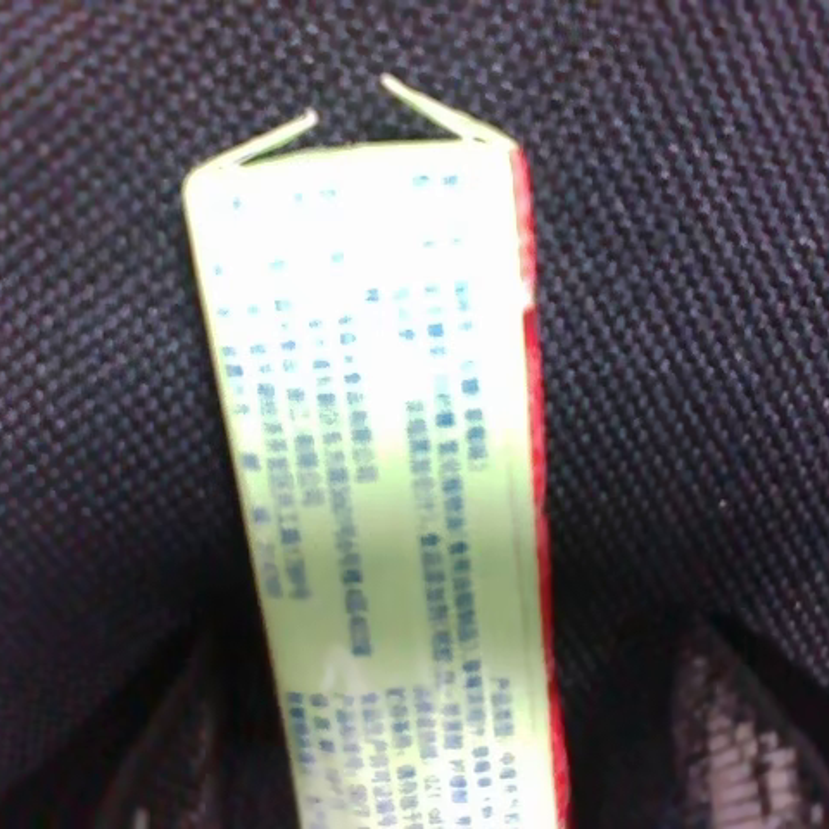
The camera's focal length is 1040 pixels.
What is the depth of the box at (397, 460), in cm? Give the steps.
Actual size ~ 2.9 cm
Opposite edges: (235, 477), (540, 446)
Apparent size = sqrt((540 - 235)**2 + (477 - 446)**2) = 307 px
Depth = focal length * actual size / apparent size = 1040 * 2.9 / 307 = 9.8 cm
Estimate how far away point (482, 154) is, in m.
0.09
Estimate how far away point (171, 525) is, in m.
0.12
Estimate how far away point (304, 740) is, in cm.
10.8
